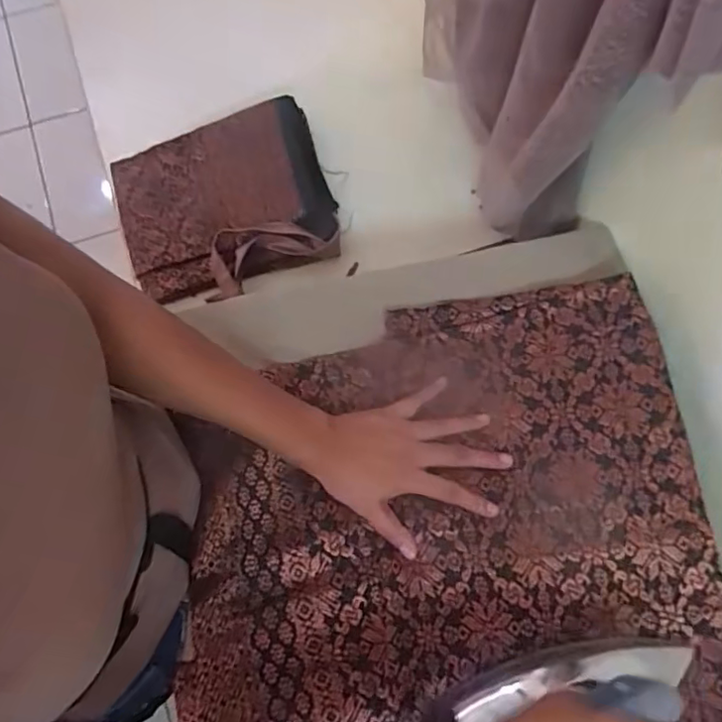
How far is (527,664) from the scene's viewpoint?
485mm

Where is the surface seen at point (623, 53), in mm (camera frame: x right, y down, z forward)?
(180, -212, 403)

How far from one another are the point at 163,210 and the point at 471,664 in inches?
23.84

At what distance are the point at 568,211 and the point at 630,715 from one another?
1.500ft

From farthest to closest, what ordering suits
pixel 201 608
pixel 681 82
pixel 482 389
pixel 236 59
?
1. pixel 236 59
2. pixel 482 389
3. pixel 201 608
4. pixel 681 82

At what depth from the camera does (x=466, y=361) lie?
1.822ft

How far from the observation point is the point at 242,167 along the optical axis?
732 mm

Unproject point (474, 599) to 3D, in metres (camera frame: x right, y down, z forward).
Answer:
(0.095, 0.200, 0.492)

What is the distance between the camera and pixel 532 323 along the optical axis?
0.558 metres

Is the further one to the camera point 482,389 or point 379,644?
point 482,389

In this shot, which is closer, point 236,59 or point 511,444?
point 511,444

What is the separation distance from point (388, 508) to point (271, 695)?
176 mm

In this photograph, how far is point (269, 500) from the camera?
20.47 inches

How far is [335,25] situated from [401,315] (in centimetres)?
72.4

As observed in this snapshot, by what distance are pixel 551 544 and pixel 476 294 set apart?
24.0 centimetres

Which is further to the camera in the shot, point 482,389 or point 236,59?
point 236,59

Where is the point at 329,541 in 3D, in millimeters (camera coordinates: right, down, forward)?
(-27, 157, 507)

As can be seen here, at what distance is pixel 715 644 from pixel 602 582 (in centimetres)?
9.8

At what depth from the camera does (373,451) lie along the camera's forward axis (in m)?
0.500

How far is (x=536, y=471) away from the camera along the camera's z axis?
0.524 m

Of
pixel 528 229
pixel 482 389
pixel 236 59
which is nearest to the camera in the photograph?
pixel 482 389

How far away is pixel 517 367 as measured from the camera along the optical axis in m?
0.551

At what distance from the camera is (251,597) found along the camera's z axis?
0.498 metres
